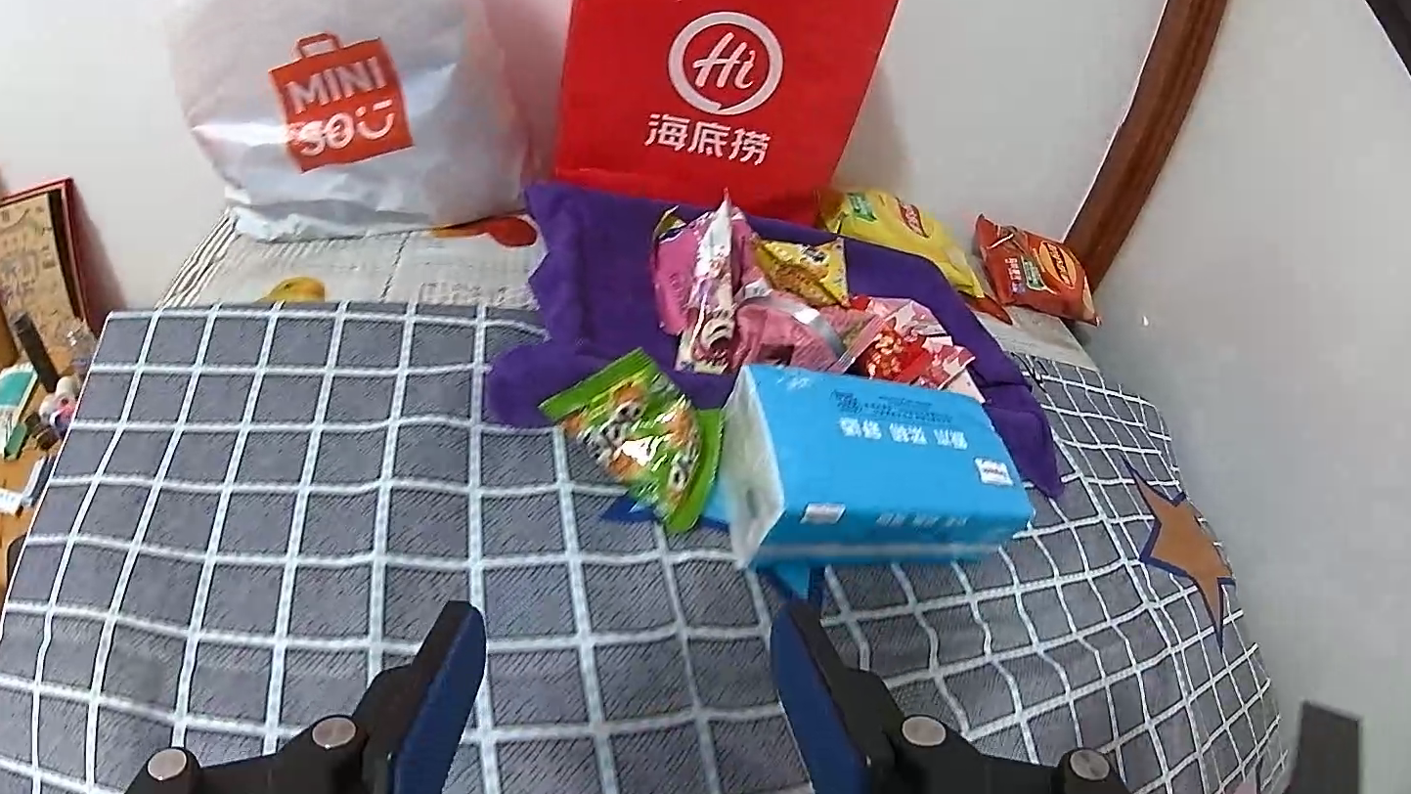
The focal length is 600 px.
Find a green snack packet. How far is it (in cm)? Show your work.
Position in the image: (629, 415)
Edge pixels: (591, 376), (710, 488)
Size in pixels = sqrt((710 - 591)^2 + (488 - 376)^2) = 163 px
Real size: about 7.8 cm
Distance = focal length * real size / size in pixels = 600 * 7.8 / 163 = 28.7 cm
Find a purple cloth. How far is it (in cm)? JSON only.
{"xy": [591, 286], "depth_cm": 36.1}
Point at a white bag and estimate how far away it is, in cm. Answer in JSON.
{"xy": [335, 62], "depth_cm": 28.9}
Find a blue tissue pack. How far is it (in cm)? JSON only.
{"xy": [835, 467], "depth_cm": 24.9}
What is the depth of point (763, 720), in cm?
22.7
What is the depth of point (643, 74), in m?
0.370
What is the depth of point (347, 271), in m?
0.371
